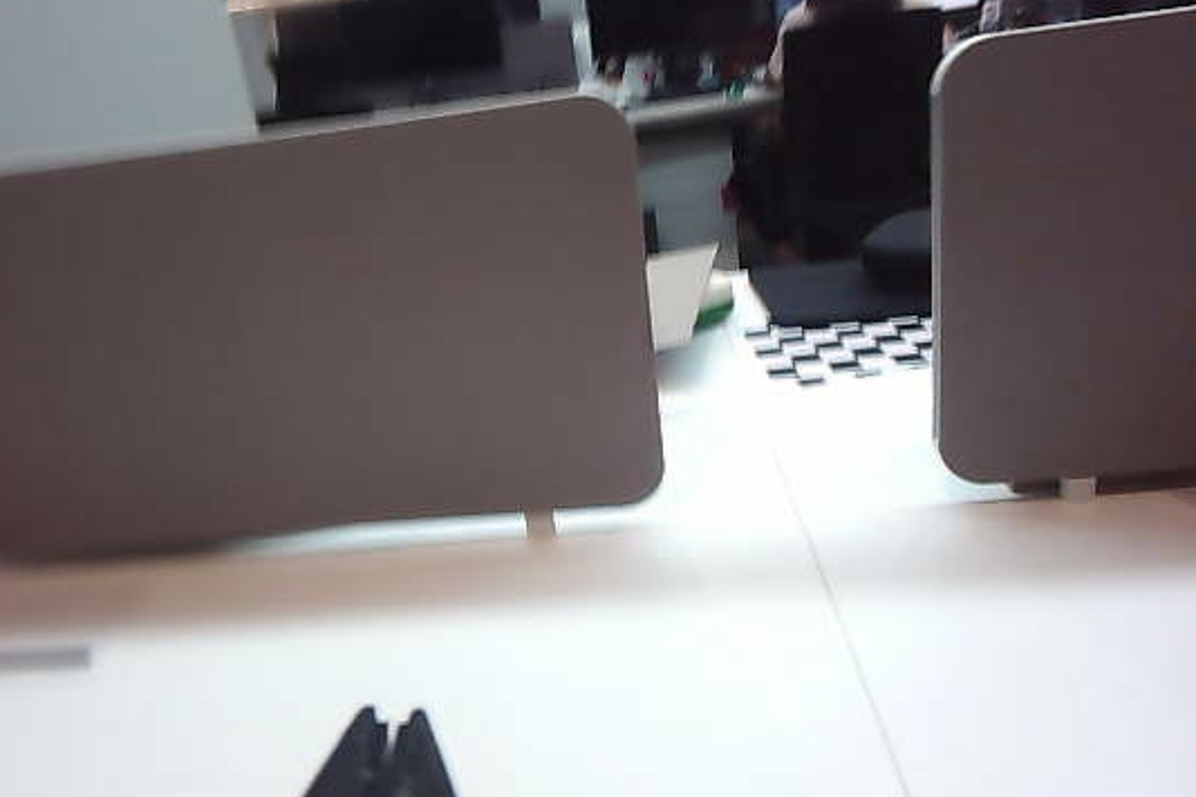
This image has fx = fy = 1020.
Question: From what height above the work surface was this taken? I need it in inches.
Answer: 15.9 in

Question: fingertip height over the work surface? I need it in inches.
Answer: 13.4 in

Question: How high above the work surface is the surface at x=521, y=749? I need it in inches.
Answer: 0.0 in

